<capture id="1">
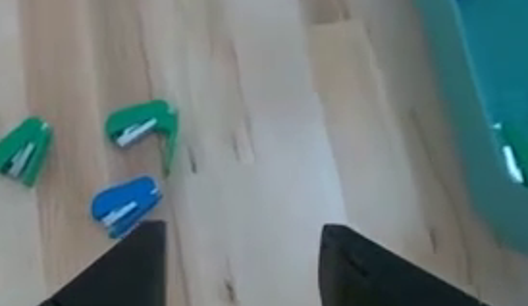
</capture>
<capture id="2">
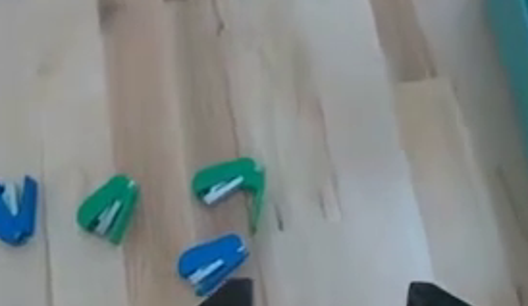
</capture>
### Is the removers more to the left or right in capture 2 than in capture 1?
Right.

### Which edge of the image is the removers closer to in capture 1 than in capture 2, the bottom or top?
Top.

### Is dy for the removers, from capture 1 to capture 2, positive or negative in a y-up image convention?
Negative.

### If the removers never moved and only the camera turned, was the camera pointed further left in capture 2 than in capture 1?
Yes.

